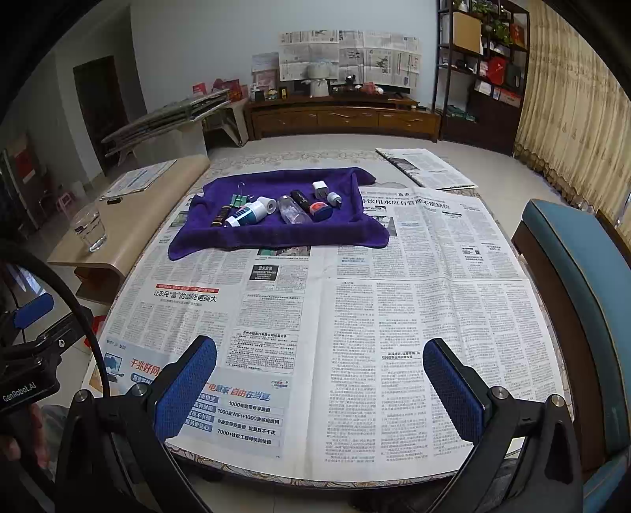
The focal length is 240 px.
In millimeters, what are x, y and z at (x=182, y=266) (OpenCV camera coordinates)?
(-246, -6, 386)

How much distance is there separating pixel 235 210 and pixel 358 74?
208.3 centimetres

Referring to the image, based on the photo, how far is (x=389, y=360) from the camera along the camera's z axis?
26.6 cm

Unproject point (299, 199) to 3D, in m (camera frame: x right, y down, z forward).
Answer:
(-0.041, -0.139, 0.470)

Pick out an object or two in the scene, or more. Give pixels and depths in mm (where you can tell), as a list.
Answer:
- black stick [301, 199]
- white charger plug [320, 188]: 473 mm

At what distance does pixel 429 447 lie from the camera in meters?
0.190

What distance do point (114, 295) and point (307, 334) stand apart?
0.430 m

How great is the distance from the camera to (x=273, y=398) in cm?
24.2

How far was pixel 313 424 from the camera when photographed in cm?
22.2

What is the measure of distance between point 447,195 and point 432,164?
0.177 m

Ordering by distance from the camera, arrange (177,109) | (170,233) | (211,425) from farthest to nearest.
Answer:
(177,109) > (170,233) > (211,425)

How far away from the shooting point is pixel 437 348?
93 mm

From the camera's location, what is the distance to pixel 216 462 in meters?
0.186

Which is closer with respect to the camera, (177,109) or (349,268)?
(349,268)

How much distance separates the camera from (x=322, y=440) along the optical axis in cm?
20.9

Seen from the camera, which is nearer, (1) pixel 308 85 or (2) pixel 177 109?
(2) pixel 177 109

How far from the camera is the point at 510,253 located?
1.222ft

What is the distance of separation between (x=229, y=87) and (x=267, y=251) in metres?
2.256
